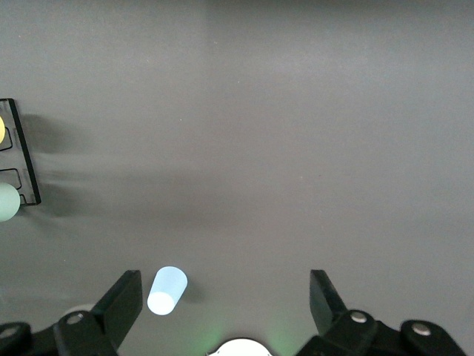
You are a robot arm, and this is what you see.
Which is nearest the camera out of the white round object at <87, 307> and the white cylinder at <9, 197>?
The white cylinder, by the look of it.
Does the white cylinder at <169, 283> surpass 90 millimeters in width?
No.
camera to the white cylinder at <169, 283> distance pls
It's roughly 624 millimeters from the lens.
